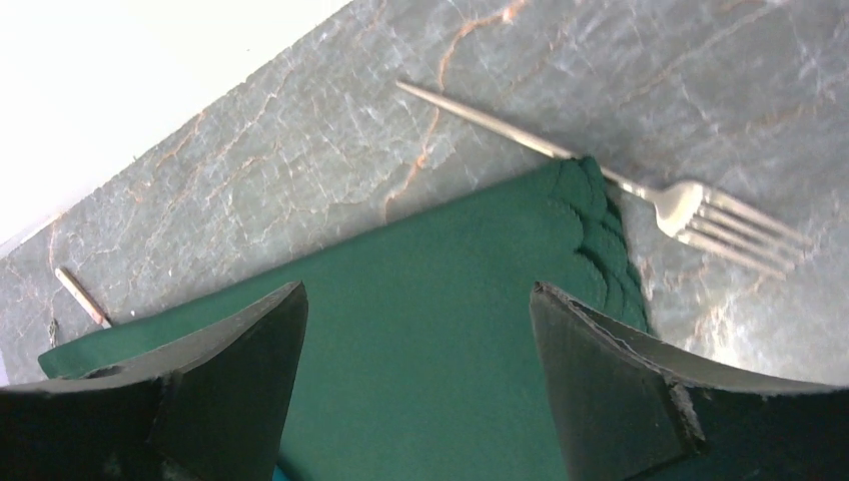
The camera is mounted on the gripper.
The lateral shift required before the jaws line up with the metal fork is 13.5 cm to the right.
The metal fork sits 20.1 cm from the camera.
